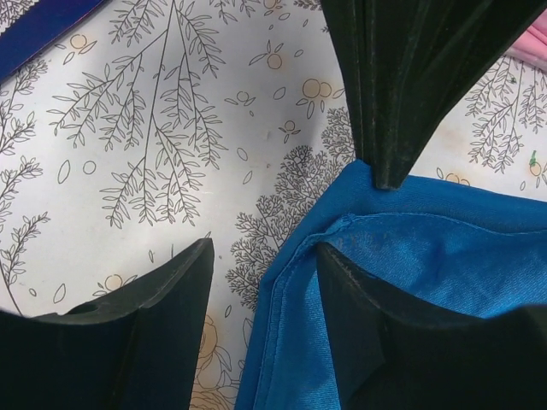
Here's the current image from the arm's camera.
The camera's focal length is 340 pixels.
(1) Can you tell me the distance from the gripper's fingers to the dark purple knife seen at <49, 17>? Tell me briefly.
Solution: 5.9 inches in a straight line.
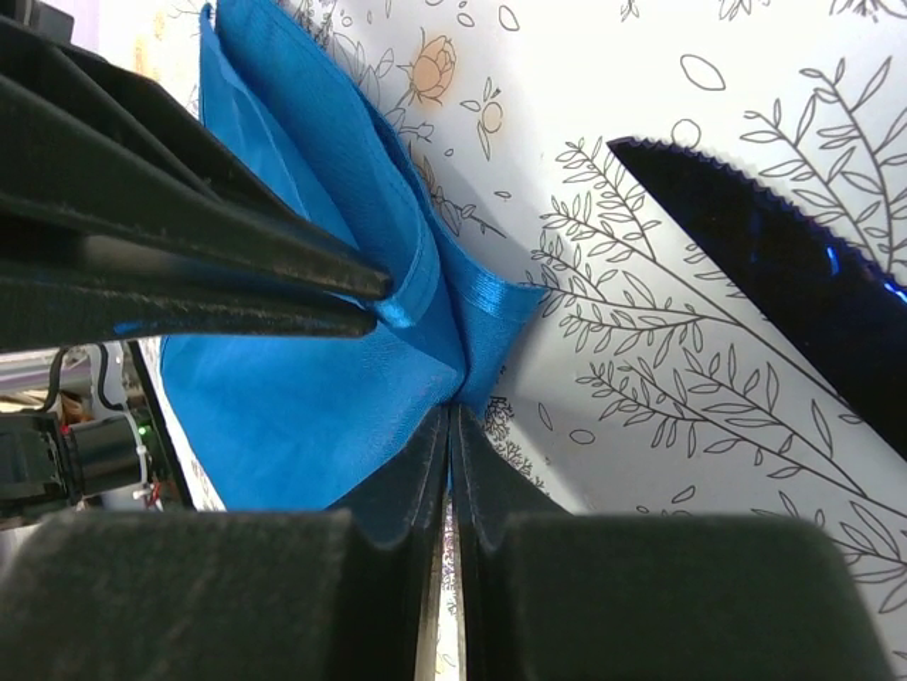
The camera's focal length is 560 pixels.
(2) Can you tell me the distance from the gripper's fingers to the knife seen at <826, 297>? Tell me briefly.
Solution: 3.5 inches in a straight line.
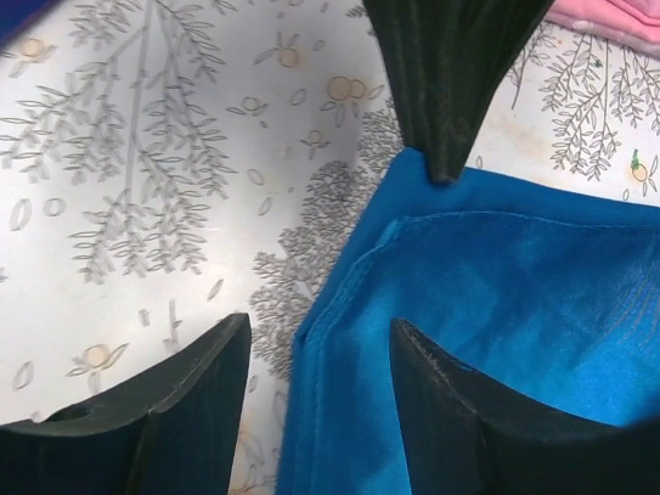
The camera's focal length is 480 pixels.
(3) Can you tell me the distance from the gripper's fingers to the cloth seen at <581, 299>? Tell me briefly.
Solution: 4.7 inches in a straight line.
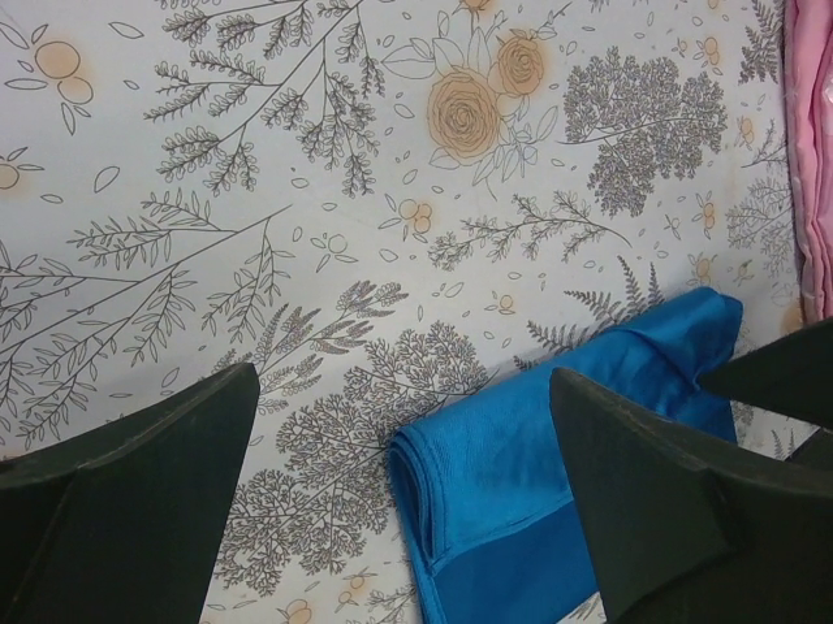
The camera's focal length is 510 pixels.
(4) Can you tell me the distance from the gripper's fingers to the cloth seen at <478, 477>? Tell me briefly.
Solution: 4.7 inches in a straight line.
